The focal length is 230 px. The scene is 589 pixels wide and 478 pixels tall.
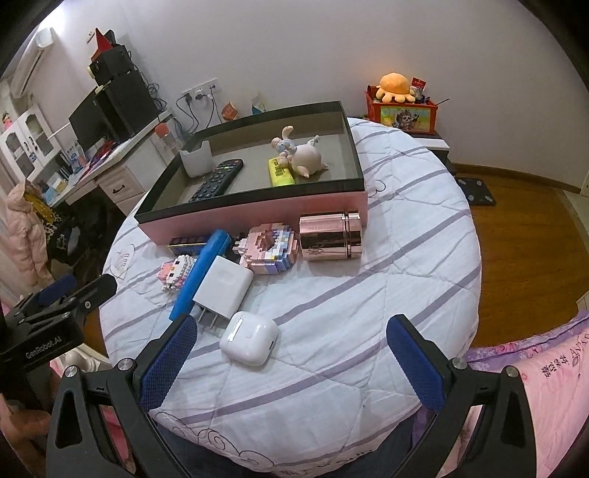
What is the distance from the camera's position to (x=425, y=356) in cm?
6.8

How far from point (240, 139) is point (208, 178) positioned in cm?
12.1

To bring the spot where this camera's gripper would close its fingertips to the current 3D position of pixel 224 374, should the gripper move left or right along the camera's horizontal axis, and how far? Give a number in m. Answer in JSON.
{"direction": "left", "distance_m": 0.056}

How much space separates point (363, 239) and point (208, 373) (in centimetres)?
18.9

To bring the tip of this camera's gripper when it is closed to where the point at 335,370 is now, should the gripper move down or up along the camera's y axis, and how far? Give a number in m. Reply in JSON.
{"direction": "down", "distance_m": 0.051}

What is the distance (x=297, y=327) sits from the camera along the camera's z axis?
0.18m

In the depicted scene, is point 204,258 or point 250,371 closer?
point 250,371

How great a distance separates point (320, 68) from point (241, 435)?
51.48 inches

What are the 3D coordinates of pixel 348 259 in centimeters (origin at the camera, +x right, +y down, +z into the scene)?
(5.3, 0.7, 20.4)

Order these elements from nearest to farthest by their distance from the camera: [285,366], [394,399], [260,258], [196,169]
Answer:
[394,399] → [285,366] → [260,258] → [196,169]

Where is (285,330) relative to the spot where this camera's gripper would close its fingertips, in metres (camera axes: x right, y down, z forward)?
(-0.005, 0.027, 0.049)

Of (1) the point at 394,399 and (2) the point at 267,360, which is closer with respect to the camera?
(1) the point at 394,399

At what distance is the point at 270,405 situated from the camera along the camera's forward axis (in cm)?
14.2

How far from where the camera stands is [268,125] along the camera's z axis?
1.172ft

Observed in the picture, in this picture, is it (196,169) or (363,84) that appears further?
(363,84)

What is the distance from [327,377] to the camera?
0.484 feet

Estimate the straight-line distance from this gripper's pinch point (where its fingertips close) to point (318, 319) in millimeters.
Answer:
56

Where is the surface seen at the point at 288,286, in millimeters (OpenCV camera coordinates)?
(-2, 31, 202)

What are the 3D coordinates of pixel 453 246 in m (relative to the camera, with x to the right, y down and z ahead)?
(0.160, -0.006, 0.181)

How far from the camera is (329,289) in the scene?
0.626 feet

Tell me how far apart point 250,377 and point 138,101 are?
141.4cm

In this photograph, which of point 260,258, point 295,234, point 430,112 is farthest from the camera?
point 430,112

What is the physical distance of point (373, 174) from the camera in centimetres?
26.5

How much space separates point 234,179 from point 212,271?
177 millimetres

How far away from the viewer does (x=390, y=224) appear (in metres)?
0.21

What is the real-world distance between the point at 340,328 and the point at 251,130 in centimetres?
36.2

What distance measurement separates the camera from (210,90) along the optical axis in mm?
983
